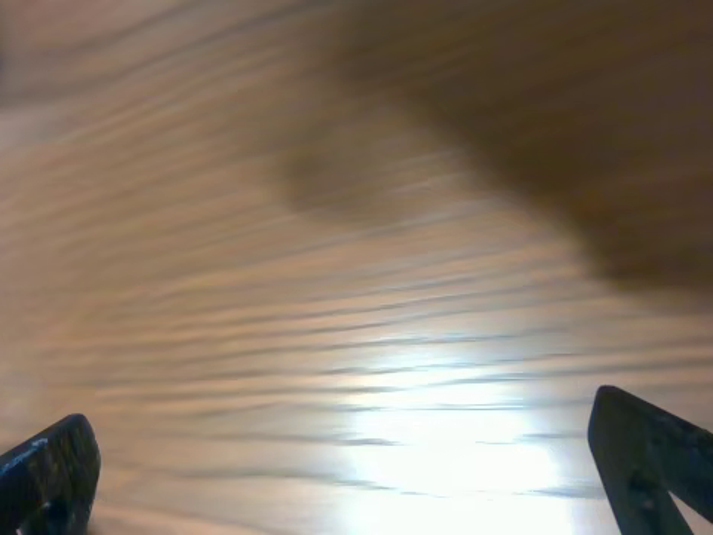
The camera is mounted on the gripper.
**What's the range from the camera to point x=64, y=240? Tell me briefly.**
The camera is separated from point x=64, y=240 by 17.7 centimetres.

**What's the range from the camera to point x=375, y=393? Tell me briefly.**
The camera is separated from point x=375, y=393 by 15.1 centimetres.

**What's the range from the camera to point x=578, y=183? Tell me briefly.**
The camera is separated from point x=578, y=183 by 12.2 centimetres.

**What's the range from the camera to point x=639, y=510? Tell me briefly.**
The camera is separated from point x=639, y=510 by 8.5 centimetres.

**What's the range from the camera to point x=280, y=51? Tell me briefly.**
The camera is separated from point x=280, y=51 by 13.8 centimetres.

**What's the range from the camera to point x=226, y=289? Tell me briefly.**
The camera is separated from point x=226, y=289 by 16.0 centimetres.

